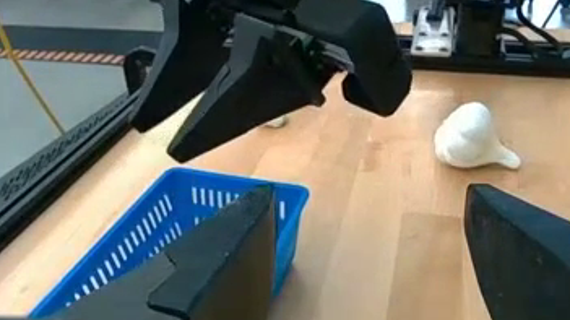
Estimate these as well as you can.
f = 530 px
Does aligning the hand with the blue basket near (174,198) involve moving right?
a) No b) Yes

a) No

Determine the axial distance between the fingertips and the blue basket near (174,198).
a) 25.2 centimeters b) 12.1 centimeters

a) 25.2 centimeters

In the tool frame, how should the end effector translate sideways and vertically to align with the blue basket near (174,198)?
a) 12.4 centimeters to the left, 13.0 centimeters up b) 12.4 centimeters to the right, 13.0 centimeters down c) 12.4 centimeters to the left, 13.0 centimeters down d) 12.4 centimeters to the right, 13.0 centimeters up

c) 12.4 centimeters to the left, 13.0 centimeters down

